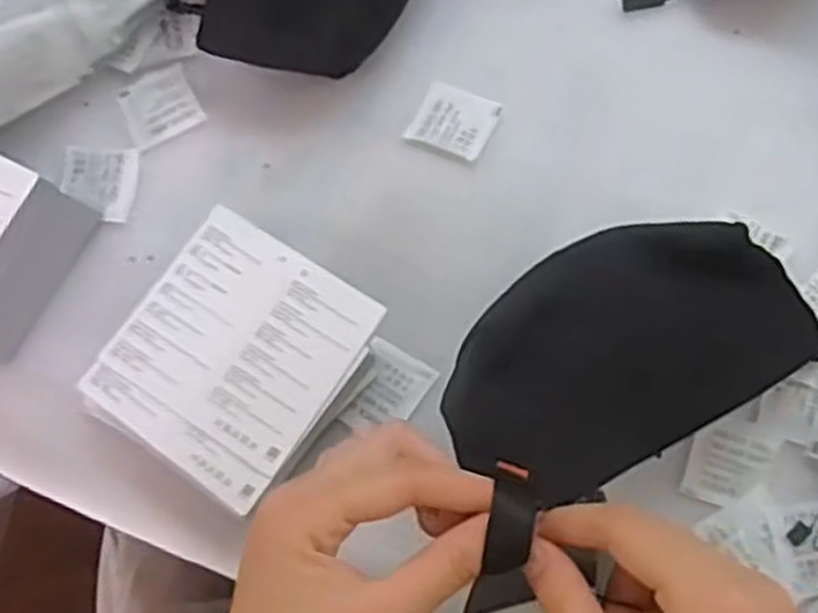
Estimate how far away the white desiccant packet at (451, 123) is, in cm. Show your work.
Endpoints: (417, 109), (491, 137)
Physical size: about 4.2 cm
Size in the image = sqrt((491 - 417)^2 + (137 - 109)^2) = 79 px
Focal length: about 890 px
Depth = focal length * physical size / size in the image = 890 * 4.2 / 79 = 47.3 cm
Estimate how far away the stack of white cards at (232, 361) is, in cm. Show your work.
Endpoints: (304, 255), (159, 457)
Physical size: about 11.8 cm
Size in the image = sqrt((304 - 159)^2 + (457 - 255)^2) = 249 px
Depth = focal length * physical size / size in the image = 890 * 11.8 / 249 = 42.2 cm
